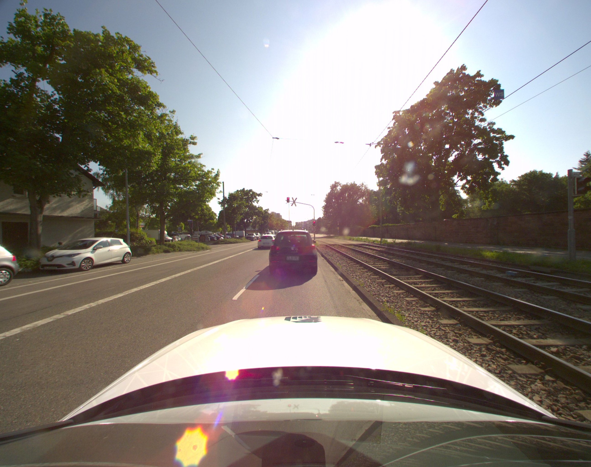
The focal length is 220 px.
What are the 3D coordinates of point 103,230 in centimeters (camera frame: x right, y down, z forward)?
(-2395, -23, 2695)

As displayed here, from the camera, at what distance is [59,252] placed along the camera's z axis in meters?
10.4

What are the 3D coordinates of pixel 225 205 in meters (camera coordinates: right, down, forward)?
(-14.05, -5.04, 42.01)

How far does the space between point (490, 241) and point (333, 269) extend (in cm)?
1458

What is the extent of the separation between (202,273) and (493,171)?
79.2ft

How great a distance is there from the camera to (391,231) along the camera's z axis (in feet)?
115

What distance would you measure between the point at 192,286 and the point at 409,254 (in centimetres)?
1298

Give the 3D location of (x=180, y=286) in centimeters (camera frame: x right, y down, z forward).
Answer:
(-353, 157, 652)

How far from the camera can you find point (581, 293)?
17.3 feet

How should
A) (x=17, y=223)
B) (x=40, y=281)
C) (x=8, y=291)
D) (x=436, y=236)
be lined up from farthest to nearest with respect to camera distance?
(x=436, y=236), (x=17, y=223), (x=40, y=281), (x=8, y=291)

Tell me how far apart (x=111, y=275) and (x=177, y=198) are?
606 inches

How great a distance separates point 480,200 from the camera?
73.5 ft

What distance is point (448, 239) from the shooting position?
21272 mm

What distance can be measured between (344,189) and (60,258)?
66.2 metres

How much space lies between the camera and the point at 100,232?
21753mm

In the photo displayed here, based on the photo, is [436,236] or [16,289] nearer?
[16,289]

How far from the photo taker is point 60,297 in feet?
18.6

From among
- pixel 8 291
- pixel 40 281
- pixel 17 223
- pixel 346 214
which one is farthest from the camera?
pixel 346 214

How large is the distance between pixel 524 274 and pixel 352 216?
6160 centimetres

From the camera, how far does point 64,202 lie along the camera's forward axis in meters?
18.7

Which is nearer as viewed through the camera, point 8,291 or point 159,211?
point 8,291

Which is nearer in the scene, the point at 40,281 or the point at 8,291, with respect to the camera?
the point at 8,291

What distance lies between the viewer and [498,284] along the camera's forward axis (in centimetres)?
619
